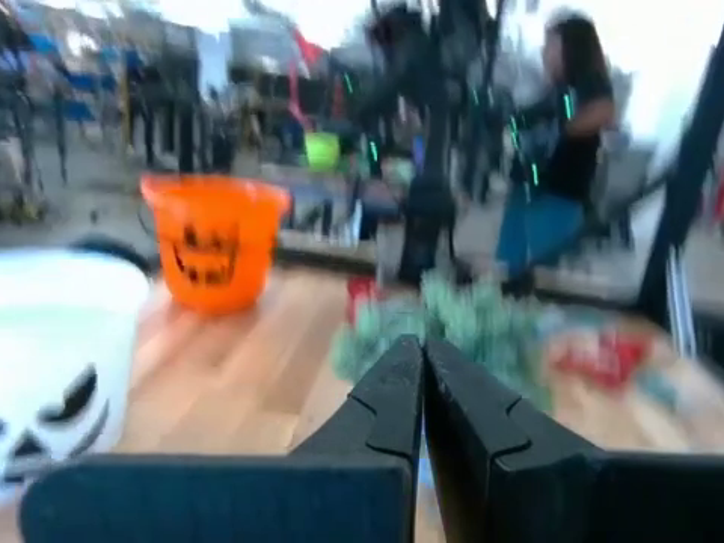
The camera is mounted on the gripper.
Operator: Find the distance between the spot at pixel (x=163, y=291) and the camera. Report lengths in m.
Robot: 0.633 meters
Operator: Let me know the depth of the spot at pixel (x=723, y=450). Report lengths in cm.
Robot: 43.2 centimeters
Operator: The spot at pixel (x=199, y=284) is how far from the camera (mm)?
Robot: 565 millimeters
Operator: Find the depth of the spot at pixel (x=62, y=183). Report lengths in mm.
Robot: 4809 millimeters
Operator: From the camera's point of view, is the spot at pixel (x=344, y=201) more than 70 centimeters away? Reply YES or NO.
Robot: YES
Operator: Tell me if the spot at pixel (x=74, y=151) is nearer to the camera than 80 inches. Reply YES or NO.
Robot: NO
